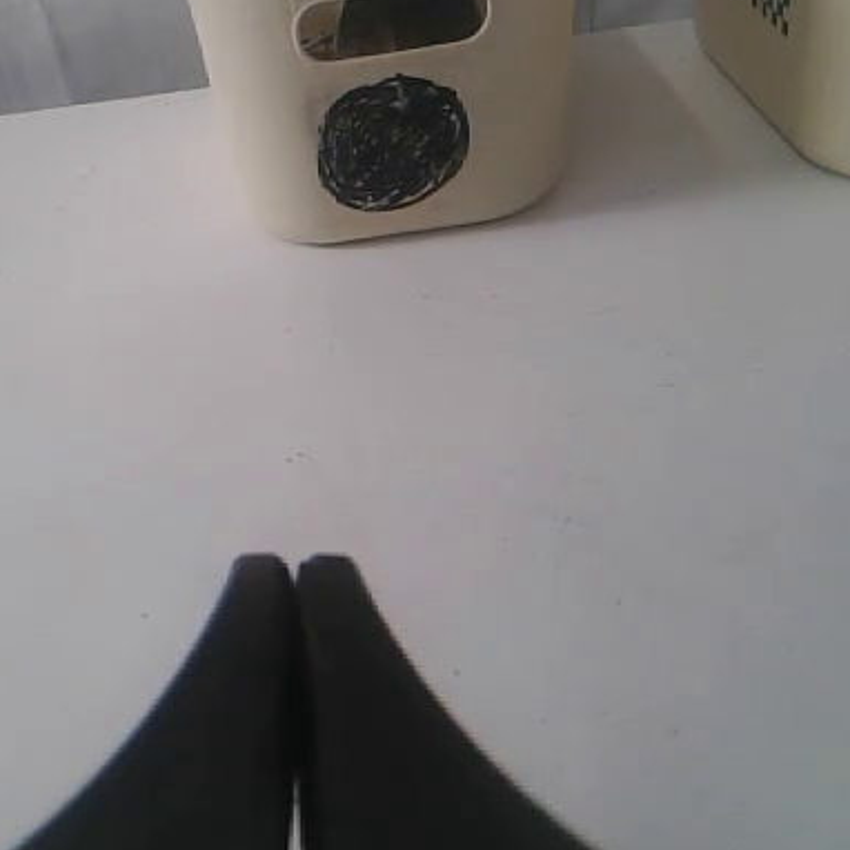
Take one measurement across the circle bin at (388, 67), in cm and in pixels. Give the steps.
Real size ≈ 15.8 cm
Edges: (203, 51), (570, 51)
Size in pixels = 570 - 203 = 367 px
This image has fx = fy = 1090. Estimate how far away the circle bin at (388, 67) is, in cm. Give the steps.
Depth = focal length * real size / size in pixels = 1090 * 15.8 / 367 = 46.9 cm
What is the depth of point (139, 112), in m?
0.694
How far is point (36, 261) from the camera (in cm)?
55.0
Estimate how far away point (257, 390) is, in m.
0.431
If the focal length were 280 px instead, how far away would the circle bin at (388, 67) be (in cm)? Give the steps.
Depth = focal length * real size / size in pixels = 280 * 15.8 / 367 = 12.1 cm
